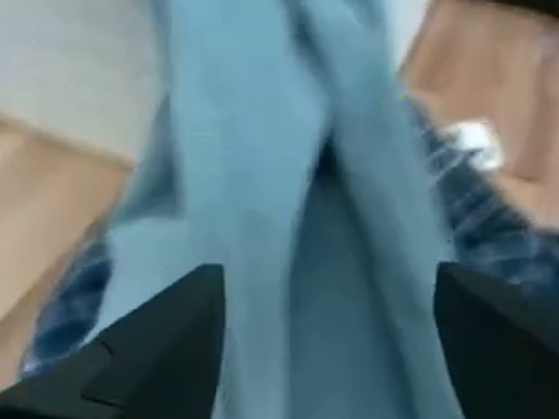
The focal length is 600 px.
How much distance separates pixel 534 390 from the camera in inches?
2.89

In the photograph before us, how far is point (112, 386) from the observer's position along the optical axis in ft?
0.21

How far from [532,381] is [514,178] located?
37.4 cm

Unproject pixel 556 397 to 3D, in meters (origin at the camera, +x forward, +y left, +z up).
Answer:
(0.069, -0.031, -0.021)

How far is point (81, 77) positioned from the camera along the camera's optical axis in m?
0.35

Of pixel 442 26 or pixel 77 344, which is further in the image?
pixel 442 26

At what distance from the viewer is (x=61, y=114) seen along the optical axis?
386 mm

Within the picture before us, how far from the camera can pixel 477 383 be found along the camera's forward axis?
0.09 m

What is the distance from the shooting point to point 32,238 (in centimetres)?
34.3

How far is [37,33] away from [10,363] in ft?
0.61

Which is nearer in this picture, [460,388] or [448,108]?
[460,388]

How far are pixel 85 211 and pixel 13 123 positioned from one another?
105 mm

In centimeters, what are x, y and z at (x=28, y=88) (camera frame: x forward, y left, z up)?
(38.0, 16.4, 7.9)

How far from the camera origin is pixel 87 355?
0.230 ft

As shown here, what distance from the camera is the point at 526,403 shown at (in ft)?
0.25

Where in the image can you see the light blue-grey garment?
(314,315)

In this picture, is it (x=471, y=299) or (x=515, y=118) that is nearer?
(x=471, y=299)
